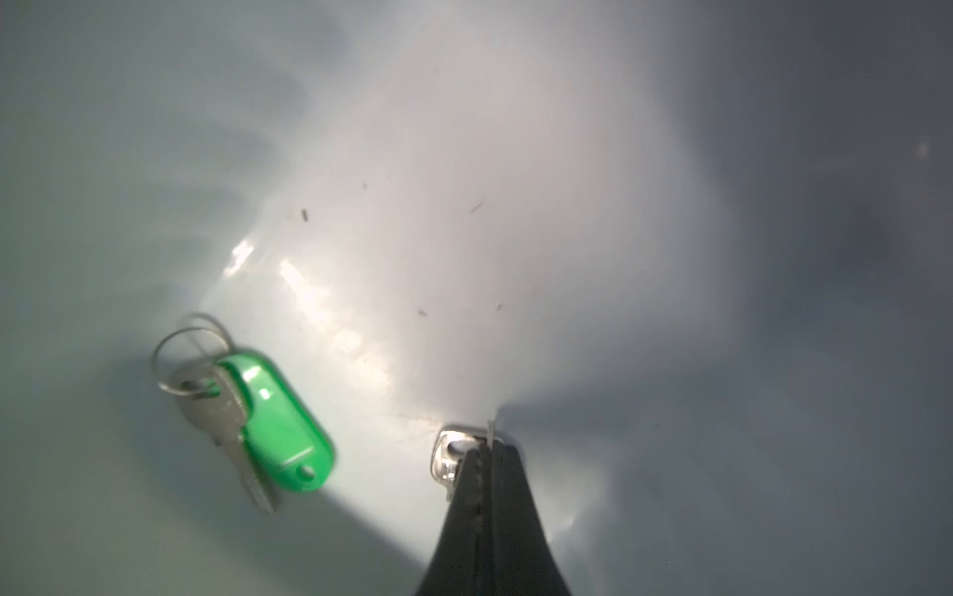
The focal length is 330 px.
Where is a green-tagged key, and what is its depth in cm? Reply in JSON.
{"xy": [289, 445], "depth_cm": 11.0}
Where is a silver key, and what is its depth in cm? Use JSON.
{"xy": [216, 414], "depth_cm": 10.5}
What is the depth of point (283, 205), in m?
0.092
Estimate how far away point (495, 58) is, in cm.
8.3
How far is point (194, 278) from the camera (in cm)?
9.3
